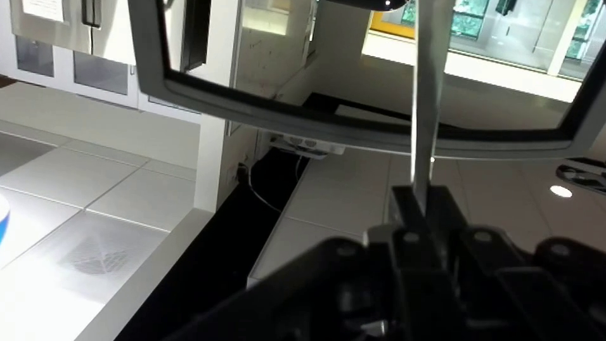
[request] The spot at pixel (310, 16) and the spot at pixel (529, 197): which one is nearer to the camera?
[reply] the spot at pixel (529, 197)
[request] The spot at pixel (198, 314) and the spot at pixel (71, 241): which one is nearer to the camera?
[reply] the spot at pixel (198, 314)
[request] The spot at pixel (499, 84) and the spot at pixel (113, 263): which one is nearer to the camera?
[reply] the spot at pixel (113, 263)
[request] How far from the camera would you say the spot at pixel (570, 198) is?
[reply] 3.67 m
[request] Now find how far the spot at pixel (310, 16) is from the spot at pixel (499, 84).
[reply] 2.12 m
